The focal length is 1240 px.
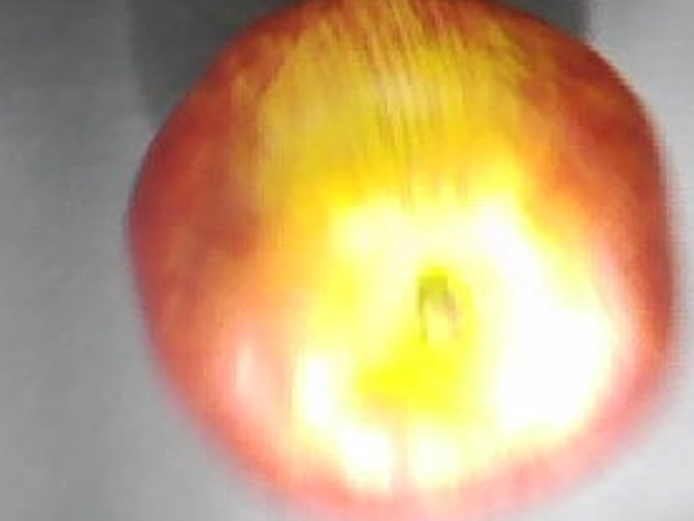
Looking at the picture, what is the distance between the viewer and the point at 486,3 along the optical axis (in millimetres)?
158

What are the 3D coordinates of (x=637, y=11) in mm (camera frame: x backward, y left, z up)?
(-215, -51, 43)

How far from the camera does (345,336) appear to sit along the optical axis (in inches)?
5.90

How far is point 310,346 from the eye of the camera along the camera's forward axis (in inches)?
5.93

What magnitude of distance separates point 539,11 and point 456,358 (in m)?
0.088

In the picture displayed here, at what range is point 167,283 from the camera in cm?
16.0

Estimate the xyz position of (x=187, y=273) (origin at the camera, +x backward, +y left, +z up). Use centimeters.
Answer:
(-15.7, 2.0, -0.2)

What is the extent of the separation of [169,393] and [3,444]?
3.4cm

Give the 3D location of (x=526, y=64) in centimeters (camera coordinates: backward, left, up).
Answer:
(-15.1, -2.2, 2.4)

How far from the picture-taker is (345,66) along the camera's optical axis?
0.497 ft

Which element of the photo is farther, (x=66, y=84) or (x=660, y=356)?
(x=66, y=84)

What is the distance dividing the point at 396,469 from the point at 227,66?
0.056m

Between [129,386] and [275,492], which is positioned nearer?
[275,492]

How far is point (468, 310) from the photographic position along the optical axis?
149 mm

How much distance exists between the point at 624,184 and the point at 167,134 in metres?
0.060

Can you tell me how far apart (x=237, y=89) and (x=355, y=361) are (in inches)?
1.48

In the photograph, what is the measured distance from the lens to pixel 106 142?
22.3cm

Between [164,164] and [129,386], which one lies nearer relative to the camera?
[164,164]

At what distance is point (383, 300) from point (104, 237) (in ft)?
0.310

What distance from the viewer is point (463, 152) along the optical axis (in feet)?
0.482

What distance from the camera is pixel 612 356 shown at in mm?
151
